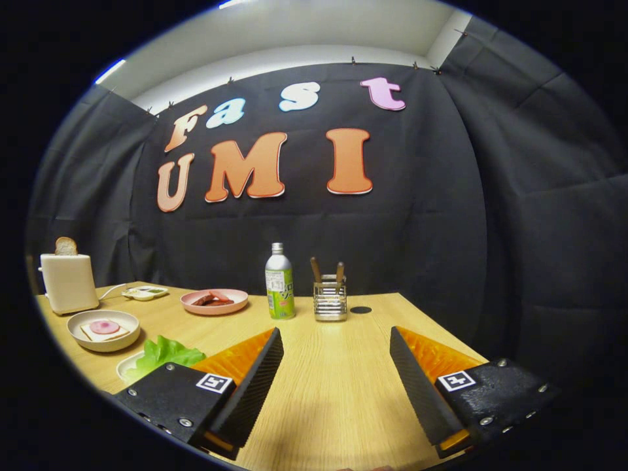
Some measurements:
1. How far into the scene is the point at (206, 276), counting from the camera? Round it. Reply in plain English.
The distance between the lens and the point at (206, 276) is 84 centimetres.
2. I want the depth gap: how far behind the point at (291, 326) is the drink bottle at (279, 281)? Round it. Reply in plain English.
The front-to-back separation from the point at (291, 326) back to the drink bottle at (279, 281) is 6 centimetres.
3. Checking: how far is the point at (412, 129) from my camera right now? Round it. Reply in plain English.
Looking through the camera, the point at (412, 129) is about 72 centimetres away.
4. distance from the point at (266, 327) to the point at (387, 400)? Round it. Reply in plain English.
The segment joining the point at (266, 327) and the point at (387, 400) has a length of 29 centimetres.
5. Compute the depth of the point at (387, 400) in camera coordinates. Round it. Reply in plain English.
Seen from the camera, the point at (387, 400) lies at a depth of 14 centimetres.
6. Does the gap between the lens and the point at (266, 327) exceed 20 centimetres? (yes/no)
Yes
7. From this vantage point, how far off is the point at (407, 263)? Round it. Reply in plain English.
The distance between the lens and the point at (407, 263) is 71 centimetres.
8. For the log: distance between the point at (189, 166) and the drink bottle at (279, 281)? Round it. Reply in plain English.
In the real scene, the point at (189, 166) and the drink bottle at (279, 281) are separated by 86 centimetres, point to point.
